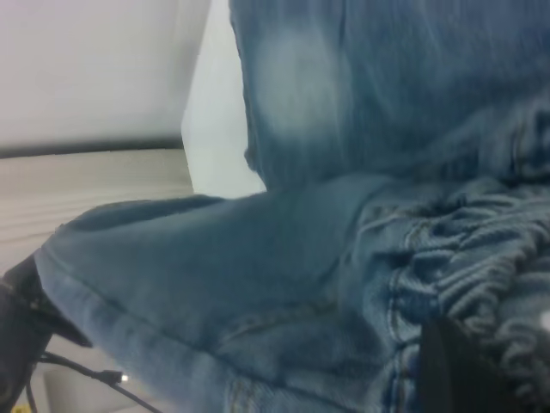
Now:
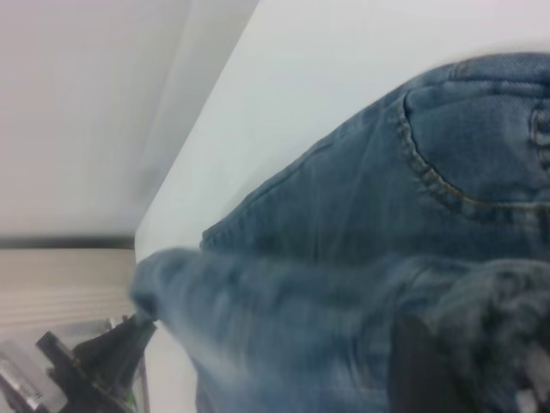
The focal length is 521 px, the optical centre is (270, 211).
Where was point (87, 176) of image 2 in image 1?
[125, 65]
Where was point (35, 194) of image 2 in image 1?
[79, 90]
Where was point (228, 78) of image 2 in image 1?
out of view
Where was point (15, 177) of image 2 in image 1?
[55, 71]
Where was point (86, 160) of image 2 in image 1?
[121, 44]
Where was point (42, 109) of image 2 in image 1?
out of view
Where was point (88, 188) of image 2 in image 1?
[128, 81]
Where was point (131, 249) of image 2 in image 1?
[181, 151]
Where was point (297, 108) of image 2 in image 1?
out of view
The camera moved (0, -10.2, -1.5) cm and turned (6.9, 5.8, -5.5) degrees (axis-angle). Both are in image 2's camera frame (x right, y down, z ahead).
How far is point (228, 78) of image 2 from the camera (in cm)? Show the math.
In image 1: out of view, so can't triangulate
Depth ≈ 54.5 cm
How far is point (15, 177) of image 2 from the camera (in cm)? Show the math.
In image 1: (55, 71)
Lens distortion: small
With the camera's turn undone = (55, 71) rotated by (-6.9, -5.8, 5.5) degrees = (9, 109)
Disparity in y = 109 − 177 = -68 px
Pixels from centre = 109 − 211 = -102 px
Depth = (focal length × move down − pixels from centre × move ahead) / disparity = (521 × (-10.2) − (-102) × (-1.5)) / (-68) = (-5314.2 − 153) / (-68) = -5467.2 / (-68) = 80.4 cm
